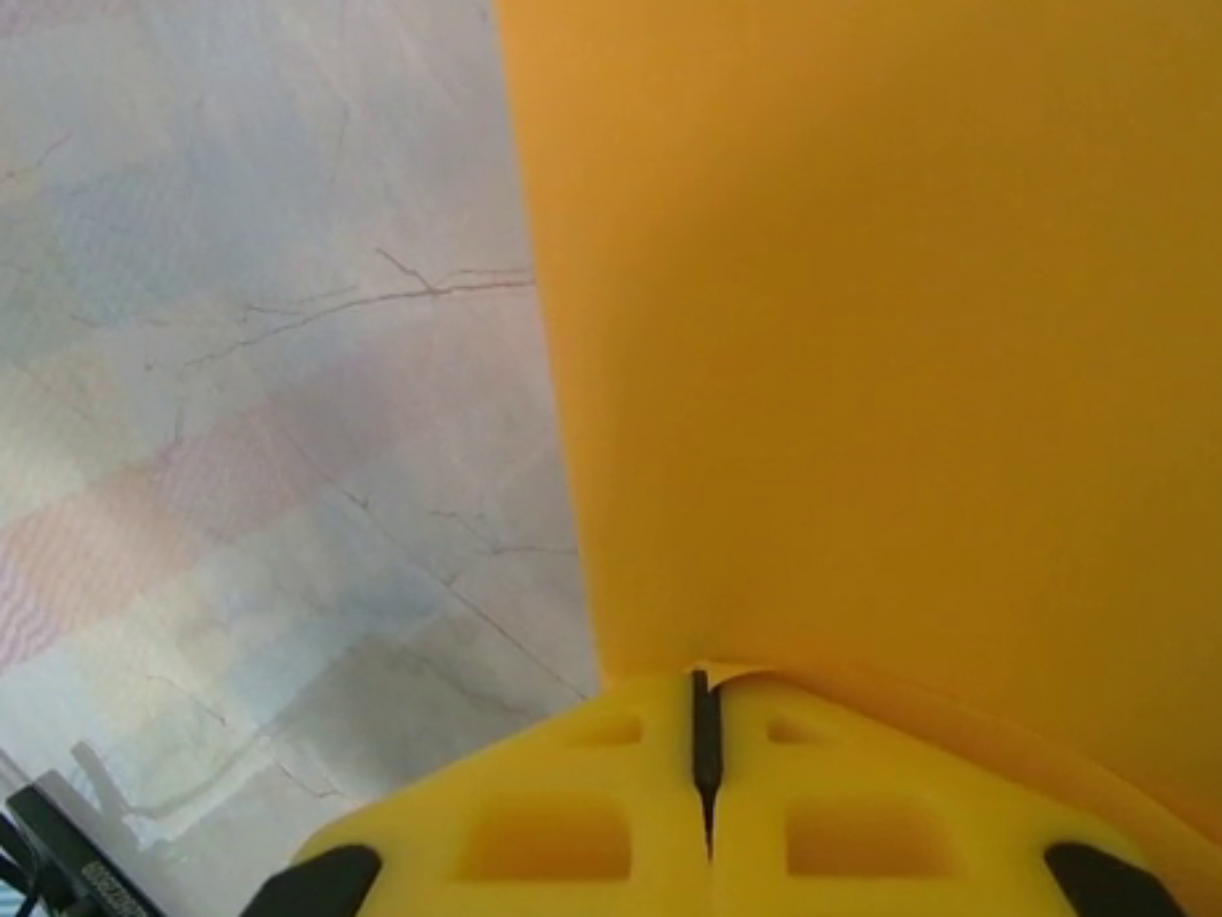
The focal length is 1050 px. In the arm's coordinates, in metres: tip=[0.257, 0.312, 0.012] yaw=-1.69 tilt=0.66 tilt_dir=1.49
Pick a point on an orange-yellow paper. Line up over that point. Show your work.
Orange-yellow paper: pixel (1032, 96)
Where the gripper would land: (728, 713)
Gap right in the picture: about 0.021 m
Gap up in the picture: about 0.060 m
Picture right, in the arm's axes = (cos(yaw), sin(yaw)) = (cos(-1.69), sin(-1.69)) = (-0.119, -0.993)
Picture up, in the arm's axes = (-sin(yaw), cos(yaw)) = (0.993, -0.119)
Move = gap right * picture right + gap up * picture up = 0.021 * (-0.119, -0.993) + 0.060 * (0.993, -0.119) = (0.057, -0.028) m
Target = tip + move = (0.257, 0.312) + (0.057, -0.028) = (0.314, 0.284) m
Distance to move = sqrt(0.057^2 + (-0.028)^2) = 0.064 m
Lined up before the move (within 0.02 m)? 0.064 >= 0.02, so no
